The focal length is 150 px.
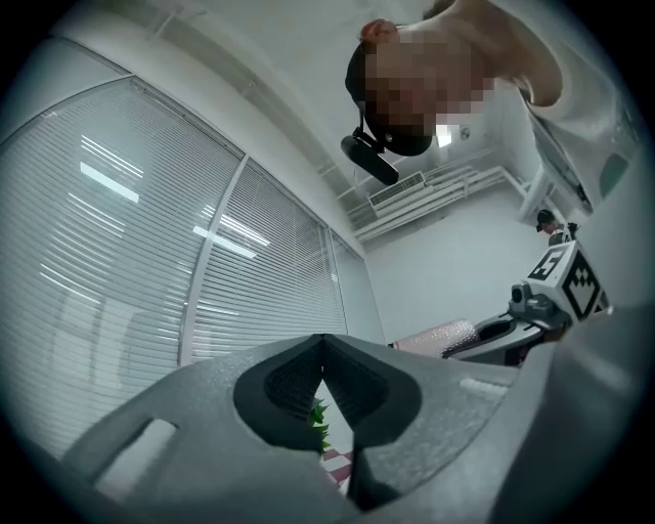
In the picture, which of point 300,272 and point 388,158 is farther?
point 388,158

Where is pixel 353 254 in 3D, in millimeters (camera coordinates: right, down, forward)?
(373, -105, 2206)

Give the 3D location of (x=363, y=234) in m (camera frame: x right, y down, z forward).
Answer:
(0.627, -0.465, 2.620)

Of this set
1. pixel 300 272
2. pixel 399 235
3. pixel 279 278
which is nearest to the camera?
pixel 279 278

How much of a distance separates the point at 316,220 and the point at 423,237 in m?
1.891

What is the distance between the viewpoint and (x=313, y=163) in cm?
218.5

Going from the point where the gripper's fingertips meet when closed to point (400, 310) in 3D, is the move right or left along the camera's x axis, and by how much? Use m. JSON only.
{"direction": "right", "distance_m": 1.102}

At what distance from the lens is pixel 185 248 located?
460 mm

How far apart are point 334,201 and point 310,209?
1.101 m

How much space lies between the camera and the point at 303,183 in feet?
5.352

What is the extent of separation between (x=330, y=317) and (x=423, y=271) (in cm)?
184.4

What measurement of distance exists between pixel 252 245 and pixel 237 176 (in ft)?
1.525

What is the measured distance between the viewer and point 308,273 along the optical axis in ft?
3.541

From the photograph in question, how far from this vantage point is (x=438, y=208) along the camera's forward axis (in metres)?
2.106

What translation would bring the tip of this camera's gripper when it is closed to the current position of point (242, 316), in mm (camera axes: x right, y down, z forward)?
(-356, 171, 452)

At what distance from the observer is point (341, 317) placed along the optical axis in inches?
47.72

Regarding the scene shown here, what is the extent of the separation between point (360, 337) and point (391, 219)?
185.6cm

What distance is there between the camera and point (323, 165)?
7.294ft

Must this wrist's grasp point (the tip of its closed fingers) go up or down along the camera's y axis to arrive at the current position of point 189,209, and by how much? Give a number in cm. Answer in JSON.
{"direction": "up", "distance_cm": 27.6}

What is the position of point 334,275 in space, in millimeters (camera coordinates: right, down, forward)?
(58, 130, 1398)

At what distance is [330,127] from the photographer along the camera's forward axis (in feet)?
5.471

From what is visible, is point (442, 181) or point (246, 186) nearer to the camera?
point (246, 186)

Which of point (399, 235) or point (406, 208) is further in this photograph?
point (399, 235)

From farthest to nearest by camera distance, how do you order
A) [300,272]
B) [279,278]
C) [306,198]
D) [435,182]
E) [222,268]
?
[435,182], [306,198], [300,272], [279,278], [222,268]

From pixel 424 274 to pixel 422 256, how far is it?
31.1 centimetres

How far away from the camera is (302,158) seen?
6.479 feet

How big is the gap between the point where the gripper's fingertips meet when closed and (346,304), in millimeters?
1322
